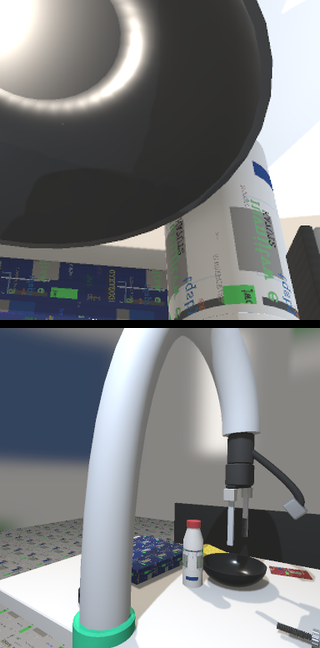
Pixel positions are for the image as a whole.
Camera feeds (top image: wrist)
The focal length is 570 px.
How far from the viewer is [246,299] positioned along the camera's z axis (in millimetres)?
172

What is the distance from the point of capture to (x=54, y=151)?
0.216 m

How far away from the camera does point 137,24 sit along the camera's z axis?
18.6 cm

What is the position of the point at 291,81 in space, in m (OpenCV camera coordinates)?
(0.046, -0.028, 0.211)

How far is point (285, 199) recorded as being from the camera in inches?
10.15

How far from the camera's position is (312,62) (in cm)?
20.5

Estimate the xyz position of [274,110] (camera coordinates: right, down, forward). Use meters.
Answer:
(0.043, -0.019, 0.220)

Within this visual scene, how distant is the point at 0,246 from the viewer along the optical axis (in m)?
0.276

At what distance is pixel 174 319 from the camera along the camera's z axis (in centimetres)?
18.2

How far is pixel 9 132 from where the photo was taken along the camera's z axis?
0.696 ft
